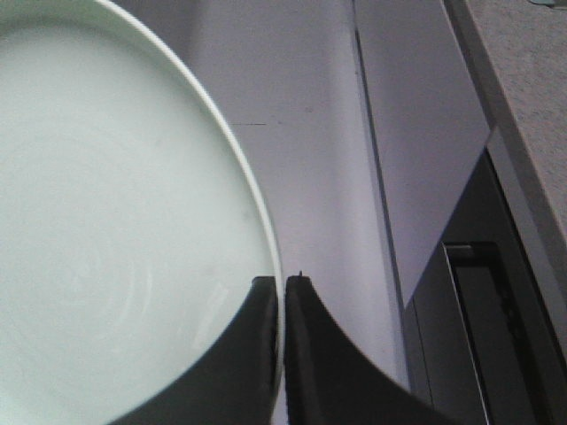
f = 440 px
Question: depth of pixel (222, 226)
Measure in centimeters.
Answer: 14.6 centimetres

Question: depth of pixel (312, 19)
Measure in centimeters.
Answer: 199.8 centimetres

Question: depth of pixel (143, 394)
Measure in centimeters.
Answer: 15.6 centimetres

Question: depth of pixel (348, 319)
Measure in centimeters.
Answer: 117.8 centimetres

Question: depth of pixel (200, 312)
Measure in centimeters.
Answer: 15.0 centimetres

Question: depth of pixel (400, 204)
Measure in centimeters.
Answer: 113.0 centimetres

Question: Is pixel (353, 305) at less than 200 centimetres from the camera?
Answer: yes

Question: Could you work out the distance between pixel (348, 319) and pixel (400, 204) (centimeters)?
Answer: 34.0 centimetres

